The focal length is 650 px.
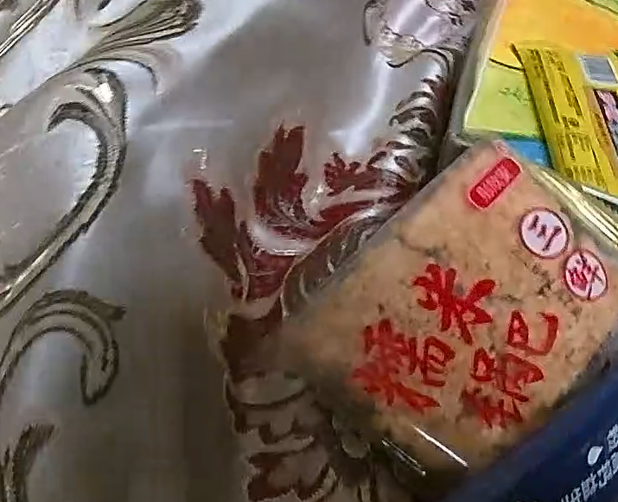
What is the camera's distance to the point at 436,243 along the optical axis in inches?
7.16

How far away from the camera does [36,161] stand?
6.25 inches

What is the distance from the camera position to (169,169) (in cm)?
18.0

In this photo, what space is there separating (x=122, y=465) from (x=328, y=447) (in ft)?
0.210

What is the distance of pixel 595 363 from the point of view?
0.573 ft

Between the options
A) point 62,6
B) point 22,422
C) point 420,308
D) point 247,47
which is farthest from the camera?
point 62,6

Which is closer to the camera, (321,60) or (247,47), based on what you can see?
(247,47)

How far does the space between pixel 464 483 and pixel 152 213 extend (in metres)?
0.106

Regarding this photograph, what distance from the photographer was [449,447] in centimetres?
16.0

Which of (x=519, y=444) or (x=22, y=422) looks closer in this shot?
(x=22, y=422)

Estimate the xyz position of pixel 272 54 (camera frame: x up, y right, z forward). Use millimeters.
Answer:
(66, -14, 209)

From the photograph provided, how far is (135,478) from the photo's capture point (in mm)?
129

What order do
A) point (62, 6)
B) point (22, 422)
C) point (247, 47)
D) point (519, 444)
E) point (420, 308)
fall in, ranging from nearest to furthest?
point (22, 422)
point (519, 444)
point (420, 308)
point (247, 47)
point (62, 6)

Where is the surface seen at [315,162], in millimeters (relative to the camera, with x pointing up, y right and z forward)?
(32, 2, 228)

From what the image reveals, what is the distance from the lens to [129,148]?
17.0 cm

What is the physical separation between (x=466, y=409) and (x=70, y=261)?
0.109 metres

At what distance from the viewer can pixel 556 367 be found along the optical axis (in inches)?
6.80

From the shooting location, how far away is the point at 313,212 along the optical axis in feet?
0.716

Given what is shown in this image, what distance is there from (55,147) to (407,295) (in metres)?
0.105

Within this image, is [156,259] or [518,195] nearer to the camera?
[156,259]

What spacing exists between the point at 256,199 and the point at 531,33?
177 mm

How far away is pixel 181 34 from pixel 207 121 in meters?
0.029

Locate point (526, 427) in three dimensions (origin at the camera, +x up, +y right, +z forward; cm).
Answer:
(-4.8, 6.0, 16.4)
